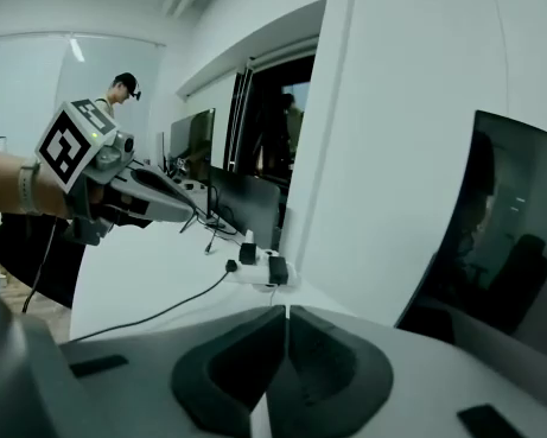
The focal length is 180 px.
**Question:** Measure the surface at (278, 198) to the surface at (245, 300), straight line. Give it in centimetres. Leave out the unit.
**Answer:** 32.2

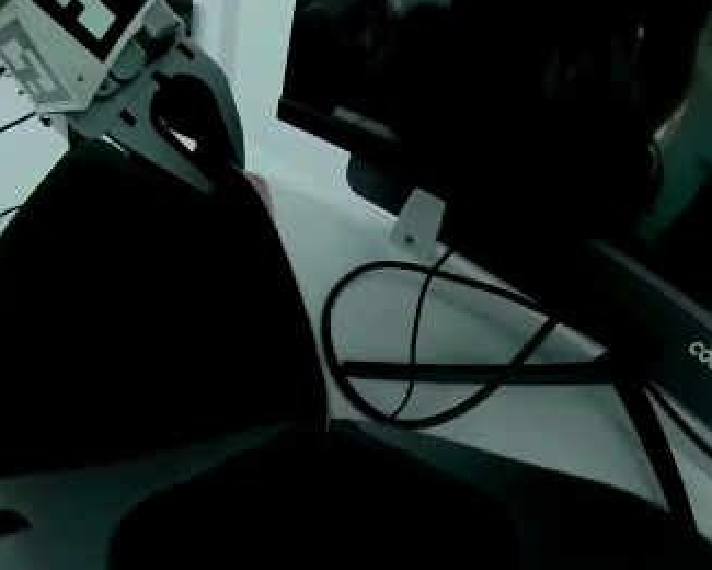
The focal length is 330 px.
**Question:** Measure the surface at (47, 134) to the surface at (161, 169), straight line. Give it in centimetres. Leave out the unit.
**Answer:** 37.4

